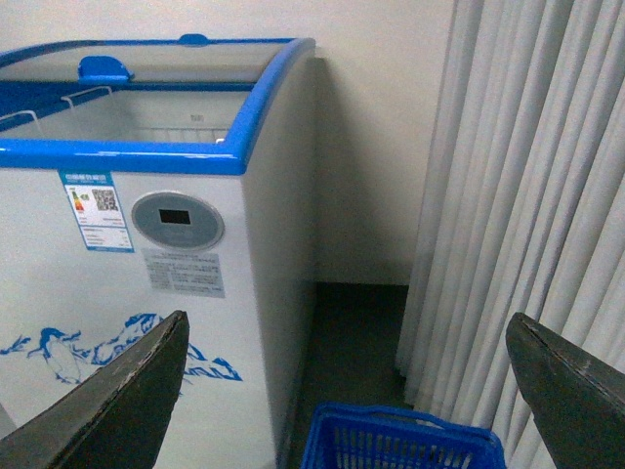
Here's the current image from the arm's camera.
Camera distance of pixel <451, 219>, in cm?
77.6 centimetres
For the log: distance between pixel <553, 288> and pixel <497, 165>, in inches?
8.3 inches
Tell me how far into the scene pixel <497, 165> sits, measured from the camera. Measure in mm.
611 millimetres
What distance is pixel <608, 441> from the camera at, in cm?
7.0 centimetres
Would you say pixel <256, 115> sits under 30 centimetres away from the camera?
no
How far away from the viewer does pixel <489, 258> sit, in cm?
66.7 centimetres
